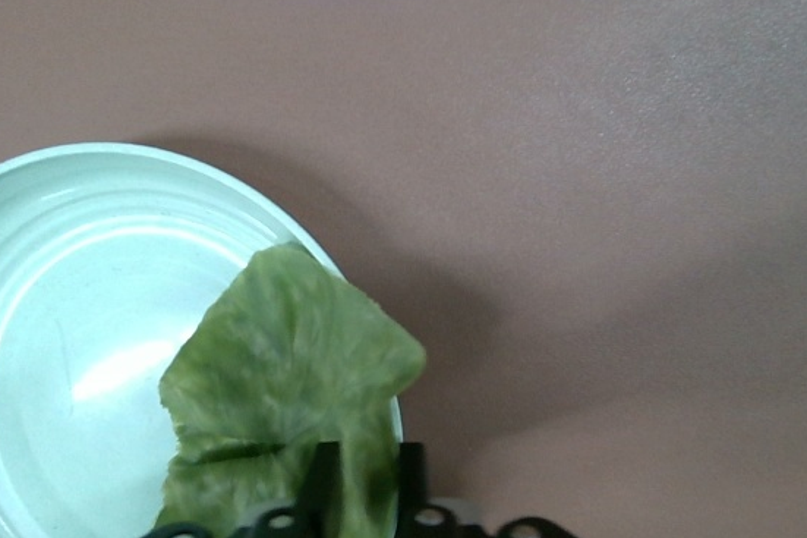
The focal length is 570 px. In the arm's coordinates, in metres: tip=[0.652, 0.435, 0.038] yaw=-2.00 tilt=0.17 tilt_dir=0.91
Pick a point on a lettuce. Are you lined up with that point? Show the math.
Lettuce: pixel (293, 364)
Spot straight below the gripper: (368, 471)
Offset right in the picture: about -0.019 m
Offset up in the picture: about 0.033 m
Picture right, in the arm's axes = (cos(yaw), sin(yaw)) = (cos(-2.00), sin(-2.00)) = (-0.416, -0.909)
Picture up, in the arm's axes = (-sin(yaw), cos(yaw)) = (0.909, -0.416)
Move = offset right * picture right + offset up * picture up = -0.019 * (-0.416, -0.909) + 0.033 * (0.909, -0.416) = (0.038, 0.004) m
Target = tip + move = (0.652, 0.435) + (0.038, 0.004) = (0.690, 0.439) m
Length of the move = sqrt(0.038^2 + 0.004^2) = 0.038 m
Lined up (within 0.02 m)? 0.038 >= 0.02, so no
